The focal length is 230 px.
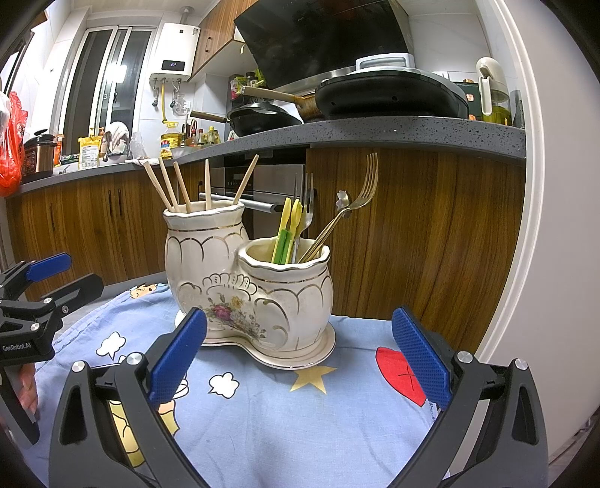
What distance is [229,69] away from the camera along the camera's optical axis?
1288 mm

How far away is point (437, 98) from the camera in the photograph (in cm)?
26.2

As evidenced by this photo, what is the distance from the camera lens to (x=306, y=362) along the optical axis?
0.196m

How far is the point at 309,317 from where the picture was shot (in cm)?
18.2

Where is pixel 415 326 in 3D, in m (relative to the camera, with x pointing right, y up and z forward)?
(0.052, -0.035, 0.088)

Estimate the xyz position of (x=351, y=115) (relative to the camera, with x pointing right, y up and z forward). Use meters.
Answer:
(0.098, 0.238, 0.363)

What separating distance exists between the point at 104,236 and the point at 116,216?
139 mm

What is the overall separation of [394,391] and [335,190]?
0.370 meters

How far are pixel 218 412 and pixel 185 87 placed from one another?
2.137m

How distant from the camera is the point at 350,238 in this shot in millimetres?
444

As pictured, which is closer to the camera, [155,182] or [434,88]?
[155,182]

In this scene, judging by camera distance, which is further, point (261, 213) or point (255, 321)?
point (261, 213)

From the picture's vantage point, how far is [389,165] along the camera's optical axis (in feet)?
1.156

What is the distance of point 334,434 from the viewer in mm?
137

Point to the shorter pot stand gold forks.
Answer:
[363, 201]

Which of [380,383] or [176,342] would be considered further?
[380,383]

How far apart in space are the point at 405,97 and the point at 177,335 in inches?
15.52

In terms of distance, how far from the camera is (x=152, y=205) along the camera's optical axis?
1150 mm

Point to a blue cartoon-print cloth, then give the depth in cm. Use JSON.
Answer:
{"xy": [300, 413], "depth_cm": 15.9}

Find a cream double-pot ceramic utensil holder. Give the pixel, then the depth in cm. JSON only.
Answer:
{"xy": [248, 285], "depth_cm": 18.3}
